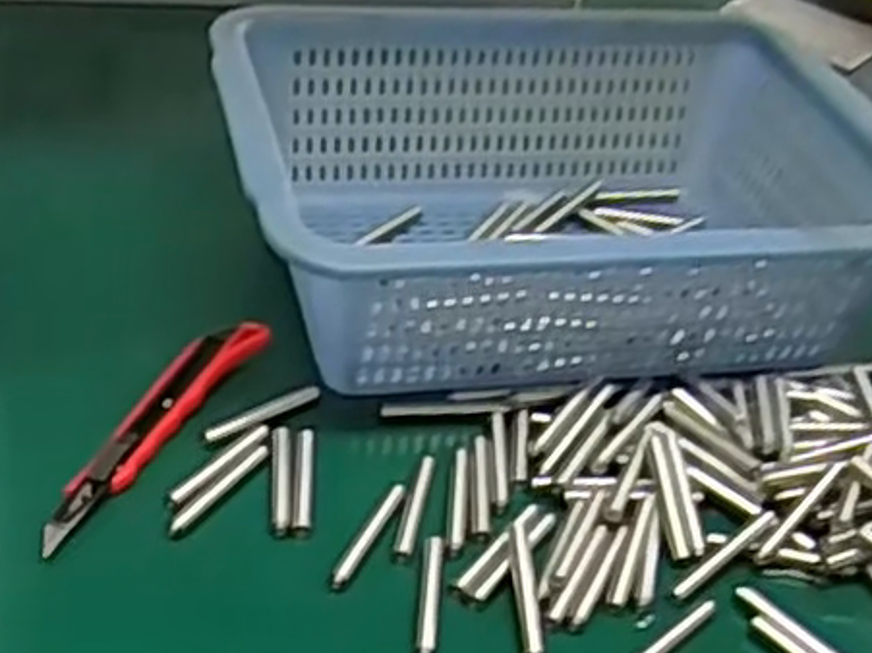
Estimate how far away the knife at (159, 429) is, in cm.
52.5
